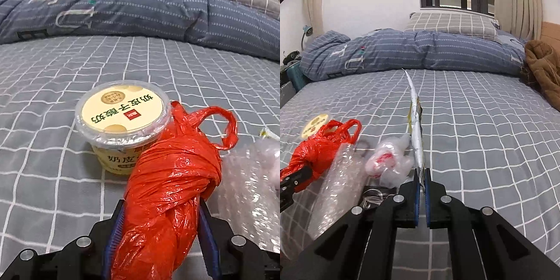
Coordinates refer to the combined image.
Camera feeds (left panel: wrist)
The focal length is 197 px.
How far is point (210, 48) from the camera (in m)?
0.627
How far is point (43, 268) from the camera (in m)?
0.060
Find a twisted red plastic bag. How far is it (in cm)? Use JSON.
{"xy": [164, 204], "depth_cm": 9.5}
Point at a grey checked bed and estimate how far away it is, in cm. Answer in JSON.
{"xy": [3, 141], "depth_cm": 19.7}
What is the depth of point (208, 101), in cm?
32.3
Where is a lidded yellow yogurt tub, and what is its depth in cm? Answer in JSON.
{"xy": [123, 115], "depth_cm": 16.0}
